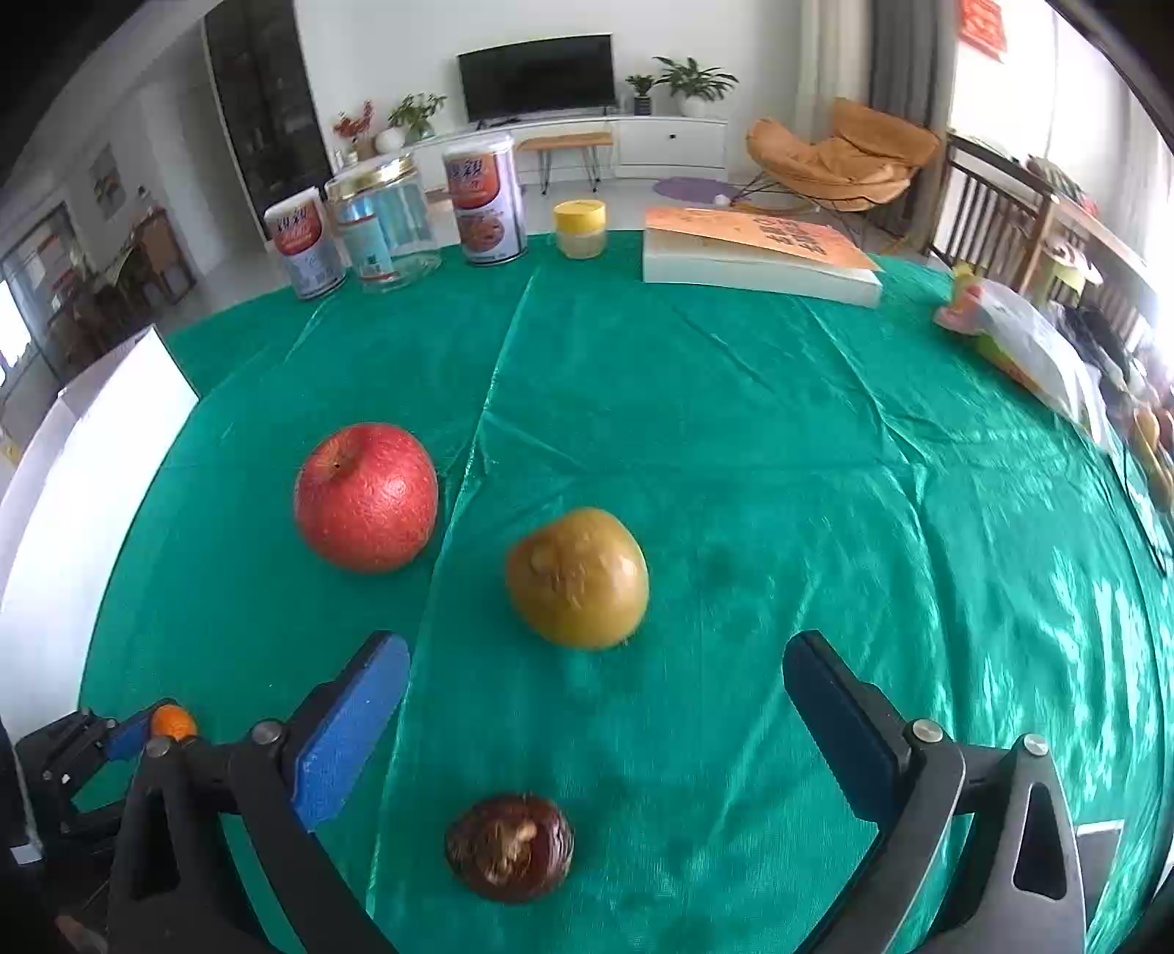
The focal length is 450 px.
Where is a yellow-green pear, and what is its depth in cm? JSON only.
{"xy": [578, 578], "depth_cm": 14.7}
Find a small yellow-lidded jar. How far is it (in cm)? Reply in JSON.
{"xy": [580, 228], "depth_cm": 34.4}
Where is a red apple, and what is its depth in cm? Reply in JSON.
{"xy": [365, 496], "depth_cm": 16.0}
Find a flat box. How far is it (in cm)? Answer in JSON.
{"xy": [756, 254], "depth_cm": 31.2}
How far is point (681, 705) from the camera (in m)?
0.16
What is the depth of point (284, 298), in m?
0.41
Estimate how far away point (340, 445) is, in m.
0.17
